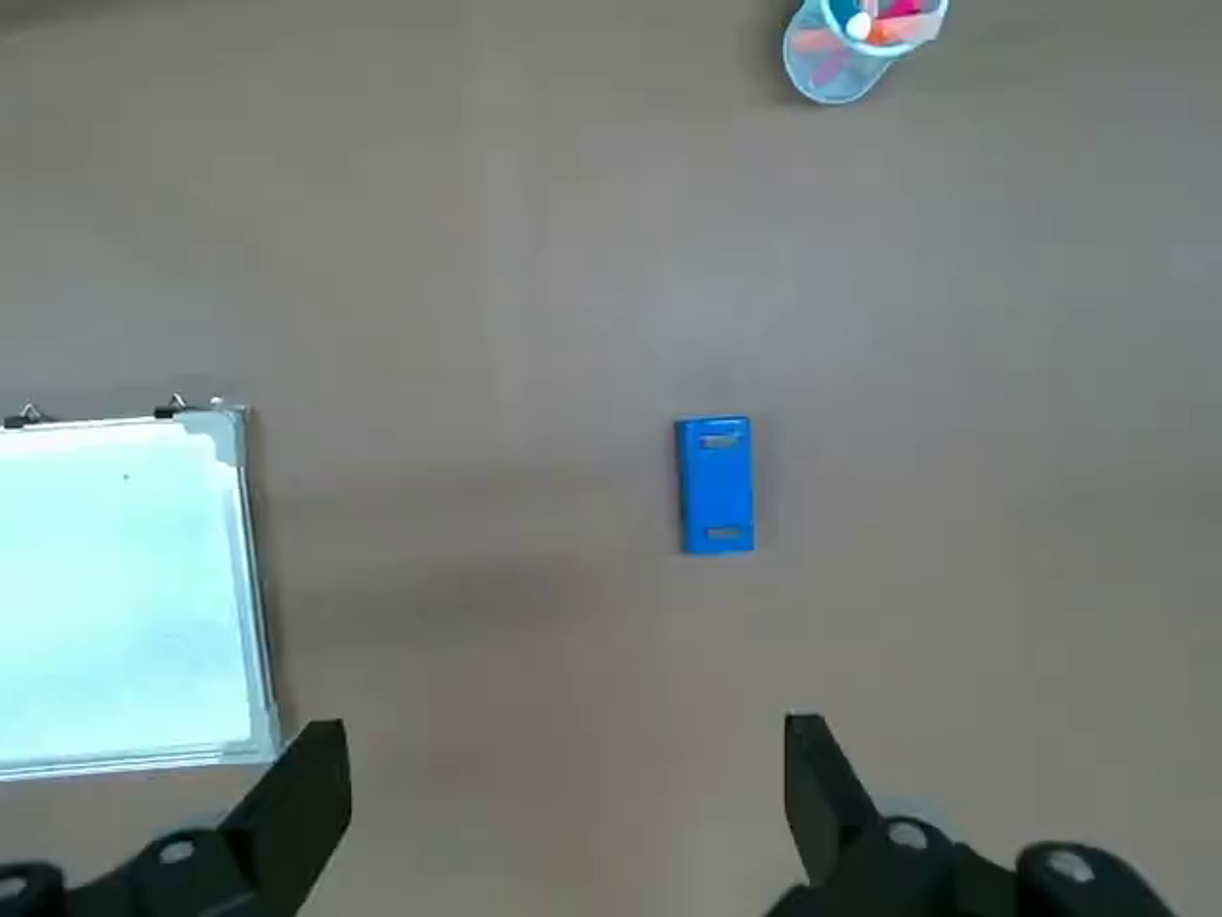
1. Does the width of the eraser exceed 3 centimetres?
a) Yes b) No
a
